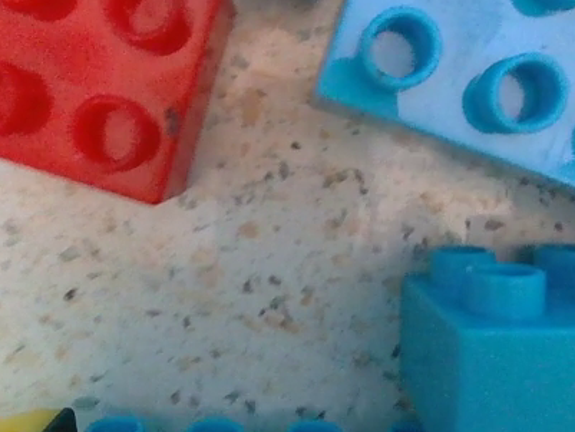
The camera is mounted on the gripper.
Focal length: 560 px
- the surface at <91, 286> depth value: 9.3 cm.
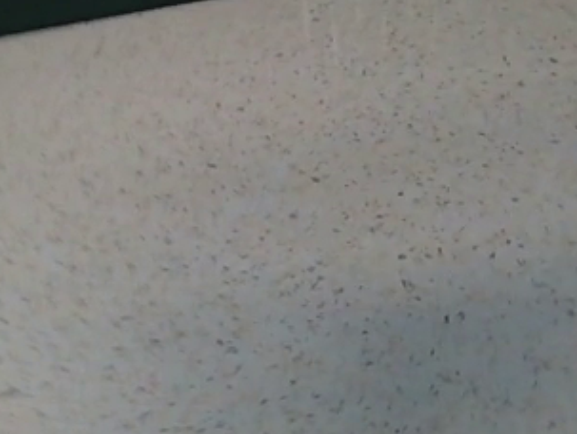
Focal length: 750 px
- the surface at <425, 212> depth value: 36.8 cm.
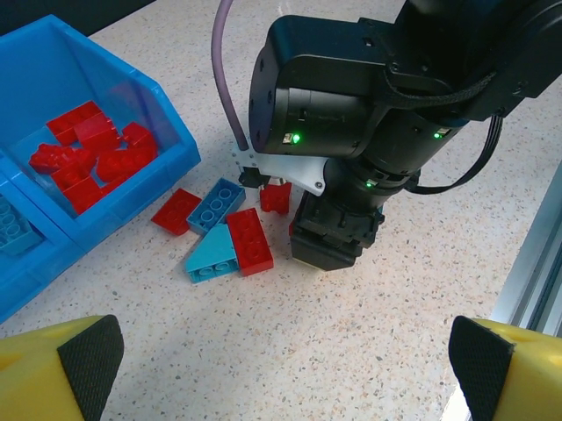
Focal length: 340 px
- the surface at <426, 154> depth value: 21.0 cm.
